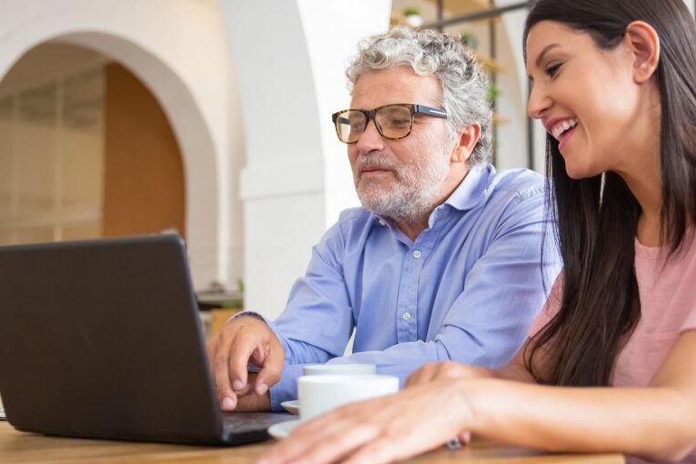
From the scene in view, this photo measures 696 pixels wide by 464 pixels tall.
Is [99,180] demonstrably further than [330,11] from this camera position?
Yes

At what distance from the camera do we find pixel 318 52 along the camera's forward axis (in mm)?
4092

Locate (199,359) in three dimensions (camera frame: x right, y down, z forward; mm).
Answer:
(-150, 129, 878)

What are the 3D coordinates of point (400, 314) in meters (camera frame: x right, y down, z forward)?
(0.11, 0.18, 1.86)

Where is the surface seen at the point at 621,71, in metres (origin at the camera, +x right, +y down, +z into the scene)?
(0.37, -0.22, 1.18)

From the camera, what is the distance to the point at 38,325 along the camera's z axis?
39.3 inches

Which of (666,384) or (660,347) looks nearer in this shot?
(666,384)

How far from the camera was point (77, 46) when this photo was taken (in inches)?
377

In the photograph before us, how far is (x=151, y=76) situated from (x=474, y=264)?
279 inches

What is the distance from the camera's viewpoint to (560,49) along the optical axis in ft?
3.97

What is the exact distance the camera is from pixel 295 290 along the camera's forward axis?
2.02m

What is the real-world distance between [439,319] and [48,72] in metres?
9.57

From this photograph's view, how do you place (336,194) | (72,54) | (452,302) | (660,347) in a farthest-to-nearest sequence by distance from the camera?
(72,54), (336,194), (452,302), (660,347)

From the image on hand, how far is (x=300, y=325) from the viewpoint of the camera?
1875mm

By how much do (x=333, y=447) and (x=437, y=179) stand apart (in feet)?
4.07

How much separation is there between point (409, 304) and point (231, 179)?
6.74 meters

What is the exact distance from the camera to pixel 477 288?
5.18ft

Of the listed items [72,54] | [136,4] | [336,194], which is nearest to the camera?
[336,194]

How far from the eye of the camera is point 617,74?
1178 millimetres

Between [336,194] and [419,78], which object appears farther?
[336,194]

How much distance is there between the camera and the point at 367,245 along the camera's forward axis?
6.61ft

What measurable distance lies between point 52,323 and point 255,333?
23.2 inches

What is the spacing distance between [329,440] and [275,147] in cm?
361
